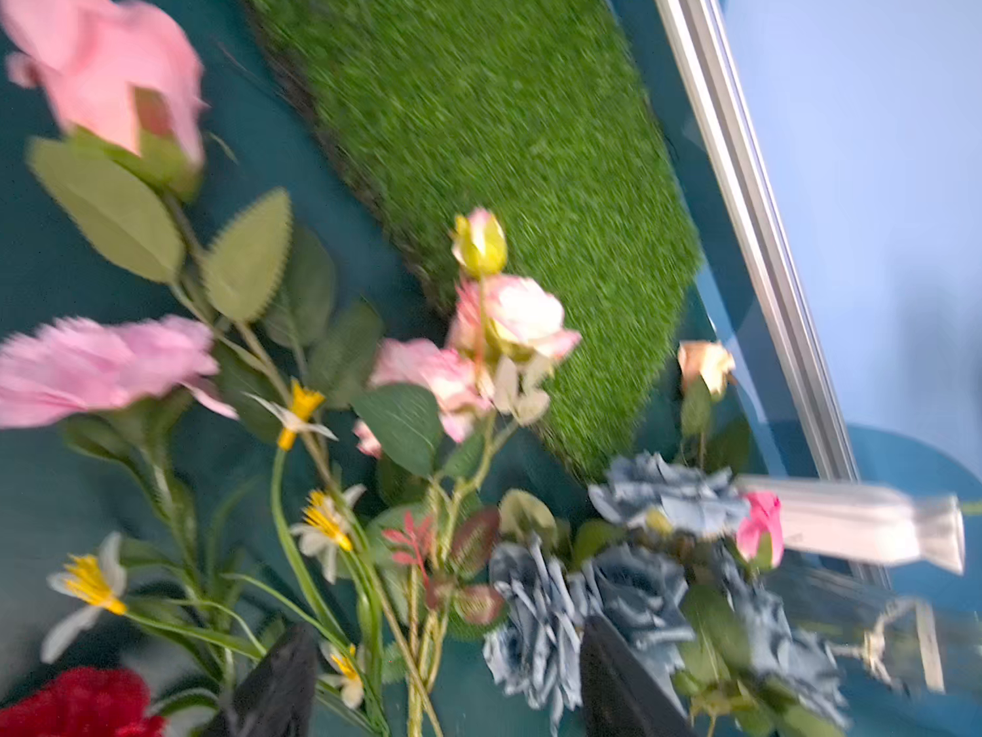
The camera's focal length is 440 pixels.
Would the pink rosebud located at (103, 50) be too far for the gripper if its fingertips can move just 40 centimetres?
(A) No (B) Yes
A
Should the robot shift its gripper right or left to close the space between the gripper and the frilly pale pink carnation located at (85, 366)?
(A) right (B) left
B
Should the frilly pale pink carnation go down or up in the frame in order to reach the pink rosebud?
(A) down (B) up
B
